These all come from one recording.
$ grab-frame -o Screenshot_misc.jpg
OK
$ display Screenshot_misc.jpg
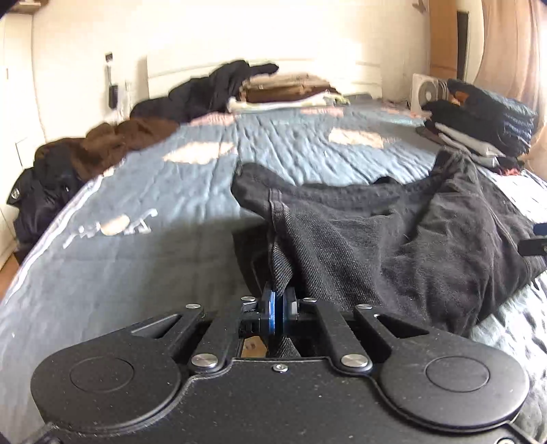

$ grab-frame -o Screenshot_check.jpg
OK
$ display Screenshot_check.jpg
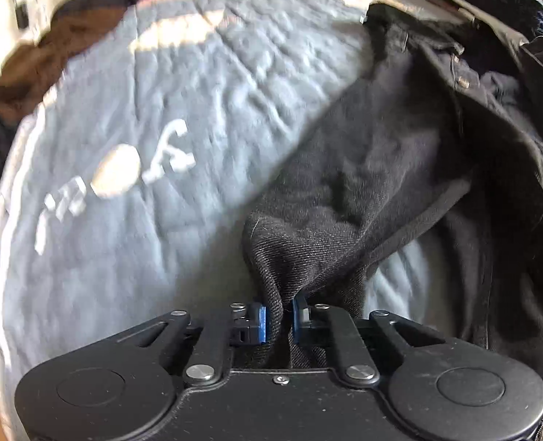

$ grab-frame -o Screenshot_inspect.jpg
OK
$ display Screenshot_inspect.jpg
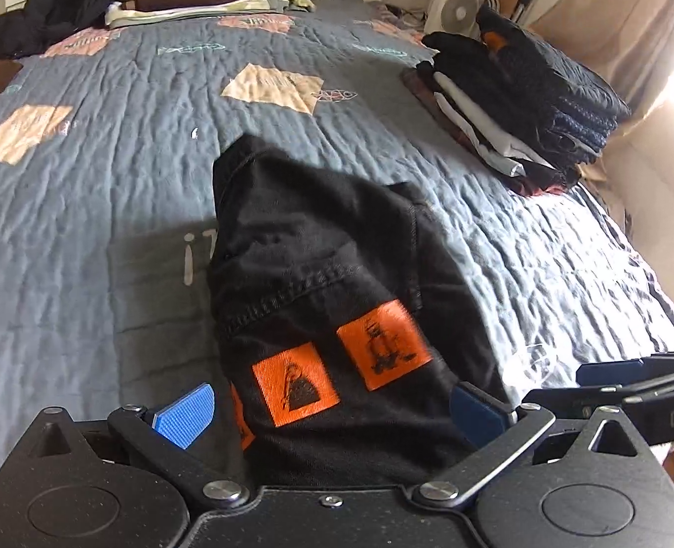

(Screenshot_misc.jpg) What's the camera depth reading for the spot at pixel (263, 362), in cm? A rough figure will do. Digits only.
6
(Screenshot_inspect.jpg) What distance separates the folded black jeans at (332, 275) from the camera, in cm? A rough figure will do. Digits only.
27
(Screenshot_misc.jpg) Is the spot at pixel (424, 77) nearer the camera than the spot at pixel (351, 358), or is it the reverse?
spot at pixel (351, 358)
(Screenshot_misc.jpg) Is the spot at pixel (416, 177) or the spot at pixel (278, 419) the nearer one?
spot at pixel (278, 419)
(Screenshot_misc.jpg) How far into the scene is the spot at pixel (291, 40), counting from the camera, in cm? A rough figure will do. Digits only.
140
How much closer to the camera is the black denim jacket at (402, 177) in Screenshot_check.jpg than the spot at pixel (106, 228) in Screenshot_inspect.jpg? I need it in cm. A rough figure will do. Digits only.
20
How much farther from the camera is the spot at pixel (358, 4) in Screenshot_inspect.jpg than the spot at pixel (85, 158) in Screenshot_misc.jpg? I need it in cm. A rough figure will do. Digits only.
51
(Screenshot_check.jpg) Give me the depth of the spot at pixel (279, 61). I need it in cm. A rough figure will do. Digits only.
32
